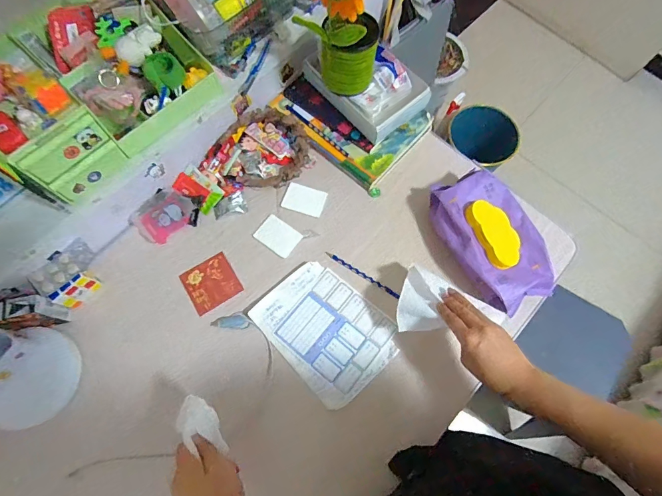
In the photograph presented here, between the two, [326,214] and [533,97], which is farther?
[533,97]

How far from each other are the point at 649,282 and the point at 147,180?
176.5cm

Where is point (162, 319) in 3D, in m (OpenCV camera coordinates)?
(-0.269, 0.115, 0.601)

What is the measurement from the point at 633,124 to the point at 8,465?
7.564 feet

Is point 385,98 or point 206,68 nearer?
point 206,68

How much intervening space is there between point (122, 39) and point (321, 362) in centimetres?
54.4

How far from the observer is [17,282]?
553mm

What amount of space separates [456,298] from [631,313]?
136.9 cm

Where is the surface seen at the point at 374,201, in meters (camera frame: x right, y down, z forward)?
(0.078, -0.082, 0.661)

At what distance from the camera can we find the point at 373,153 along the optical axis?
0.674m

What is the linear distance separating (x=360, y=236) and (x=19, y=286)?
0.521 metres

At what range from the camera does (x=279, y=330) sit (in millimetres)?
589

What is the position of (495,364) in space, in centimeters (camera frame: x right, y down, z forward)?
(19.9, 14.1, 45.1)

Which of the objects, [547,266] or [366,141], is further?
[366,141]

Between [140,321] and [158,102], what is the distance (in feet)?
1.112

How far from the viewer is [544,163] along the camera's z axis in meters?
1.959

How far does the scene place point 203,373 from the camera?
1.862ft

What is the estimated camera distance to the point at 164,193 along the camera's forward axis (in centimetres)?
64.7

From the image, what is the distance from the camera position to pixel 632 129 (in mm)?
1662

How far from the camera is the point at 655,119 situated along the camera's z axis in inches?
64.70

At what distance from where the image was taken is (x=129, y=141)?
54.1 cm
